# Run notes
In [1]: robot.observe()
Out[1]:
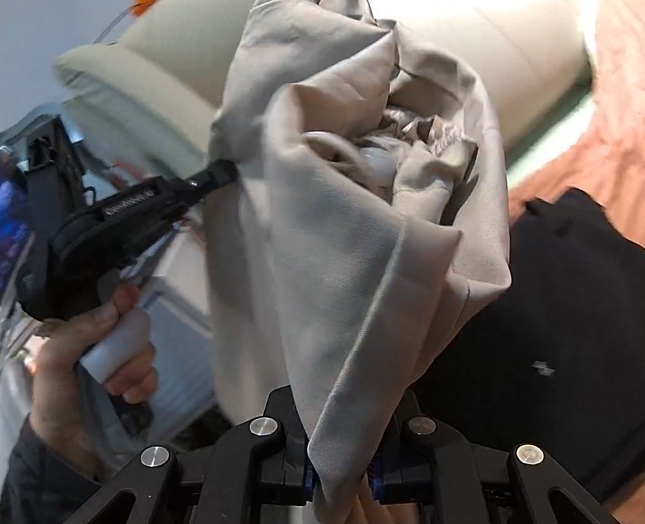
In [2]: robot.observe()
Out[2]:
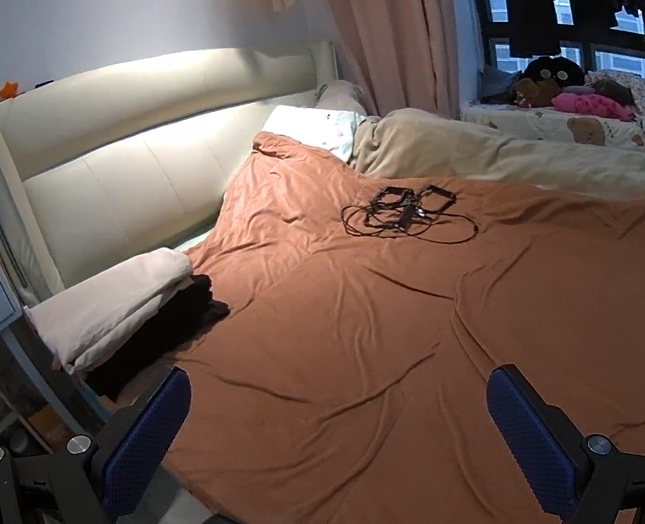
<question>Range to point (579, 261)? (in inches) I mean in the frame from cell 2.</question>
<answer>I'd estimate 25 inches.</answer>
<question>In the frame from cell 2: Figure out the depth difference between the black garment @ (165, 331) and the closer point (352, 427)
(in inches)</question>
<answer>by 9 inches</answer>
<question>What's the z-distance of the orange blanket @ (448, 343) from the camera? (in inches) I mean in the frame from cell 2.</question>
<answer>Close to 20 inches.</answer>
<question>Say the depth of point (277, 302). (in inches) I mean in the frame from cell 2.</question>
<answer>28 inches from the camera.</answer>
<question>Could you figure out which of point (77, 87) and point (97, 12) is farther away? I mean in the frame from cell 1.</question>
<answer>Point (97, 12) is deeper.</answer>
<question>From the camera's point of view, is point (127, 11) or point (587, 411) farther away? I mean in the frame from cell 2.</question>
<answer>The more distant is point (127, 11).</answer>
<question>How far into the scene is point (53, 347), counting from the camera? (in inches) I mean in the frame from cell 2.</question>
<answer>Estimated at 20 inches.</answer>
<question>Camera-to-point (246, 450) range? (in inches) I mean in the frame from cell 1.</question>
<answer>That's 3 inches.</answer>
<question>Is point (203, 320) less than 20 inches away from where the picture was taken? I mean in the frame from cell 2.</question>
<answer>No</answer>
